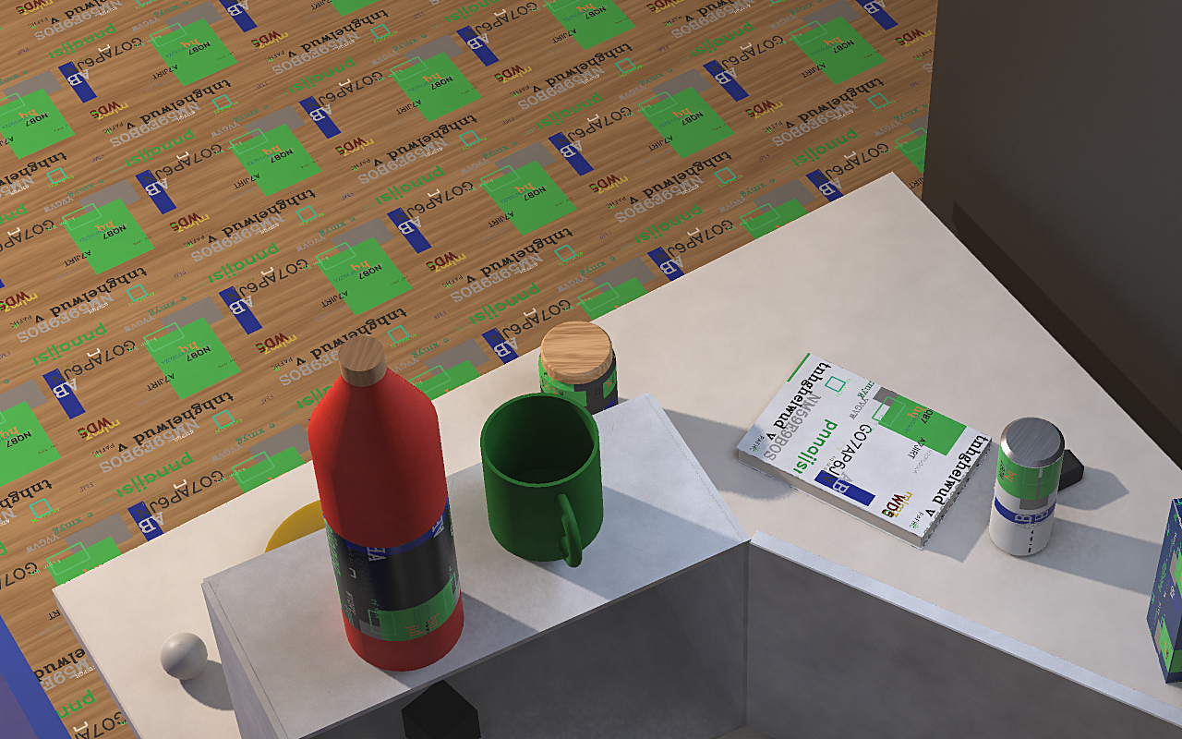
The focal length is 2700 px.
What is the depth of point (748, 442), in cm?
239.6
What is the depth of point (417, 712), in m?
2.197
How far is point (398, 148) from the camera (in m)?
3.639
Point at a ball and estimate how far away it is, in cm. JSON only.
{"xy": [183, 655], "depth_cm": 225.6}
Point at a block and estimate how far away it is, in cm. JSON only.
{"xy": [440, 715], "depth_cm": 219.4}
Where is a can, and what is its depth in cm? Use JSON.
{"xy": [1026, 486], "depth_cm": 225.0}
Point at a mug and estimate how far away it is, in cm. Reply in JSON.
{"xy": [540, 455], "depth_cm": 206.3}
